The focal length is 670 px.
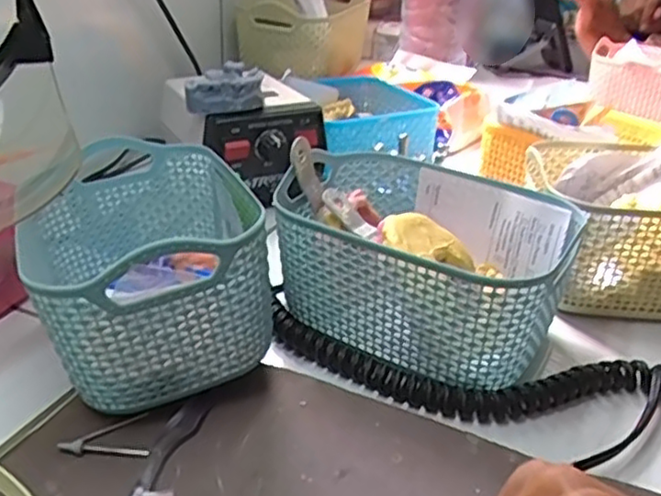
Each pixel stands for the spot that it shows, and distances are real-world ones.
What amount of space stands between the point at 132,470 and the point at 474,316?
176 mm

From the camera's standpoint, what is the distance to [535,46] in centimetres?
104.3

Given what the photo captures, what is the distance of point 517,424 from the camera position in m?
0.35

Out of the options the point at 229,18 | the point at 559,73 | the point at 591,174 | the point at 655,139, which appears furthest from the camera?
the point at 559,73

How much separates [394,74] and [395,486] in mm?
529

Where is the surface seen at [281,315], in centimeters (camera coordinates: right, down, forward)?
(-3.0, 4.1, 40.9)

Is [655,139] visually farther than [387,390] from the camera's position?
Yes

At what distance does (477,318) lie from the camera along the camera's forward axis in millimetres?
332

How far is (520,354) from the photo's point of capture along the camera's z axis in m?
0.35

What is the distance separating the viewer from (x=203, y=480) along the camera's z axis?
0.31m

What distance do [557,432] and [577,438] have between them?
0.01 meters

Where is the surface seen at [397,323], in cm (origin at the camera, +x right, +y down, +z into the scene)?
(3.6, 4.1, 36.1)

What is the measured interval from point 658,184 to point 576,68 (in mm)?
548

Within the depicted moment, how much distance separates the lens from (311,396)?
359mm

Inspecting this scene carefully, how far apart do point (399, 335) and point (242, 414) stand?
0.304 ft

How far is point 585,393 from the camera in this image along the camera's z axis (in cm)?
37.1

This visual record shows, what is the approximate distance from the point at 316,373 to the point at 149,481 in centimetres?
11.5

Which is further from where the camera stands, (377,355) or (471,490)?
(377,355)

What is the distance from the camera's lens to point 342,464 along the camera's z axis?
319mm

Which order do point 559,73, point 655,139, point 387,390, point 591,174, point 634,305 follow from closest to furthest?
1. point 387,390
2. point 634,305
3. point 591,174
4. point 655,139
5. point 559,73

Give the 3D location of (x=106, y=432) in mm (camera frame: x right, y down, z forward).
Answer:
(-109, 89, 328)

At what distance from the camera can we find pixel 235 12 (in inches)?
28.14

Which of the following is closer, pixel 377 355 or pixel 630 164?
pixel 377 355
